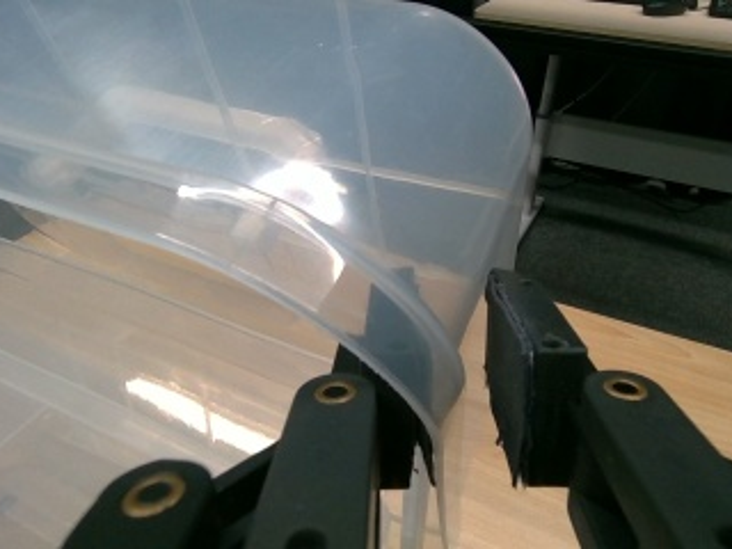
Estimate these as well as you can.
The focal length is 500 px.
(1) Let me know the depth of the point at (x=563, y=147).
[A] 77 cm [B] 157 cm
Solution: B
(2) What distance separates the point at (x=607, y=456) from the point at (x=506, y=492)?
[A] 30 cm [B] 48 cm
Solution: A
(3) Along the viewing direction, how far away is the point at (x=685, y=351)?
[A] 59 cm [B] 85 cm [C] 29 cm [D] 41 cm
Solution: D
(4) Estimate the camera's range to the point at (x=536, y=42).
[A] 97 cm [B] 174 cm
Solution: A
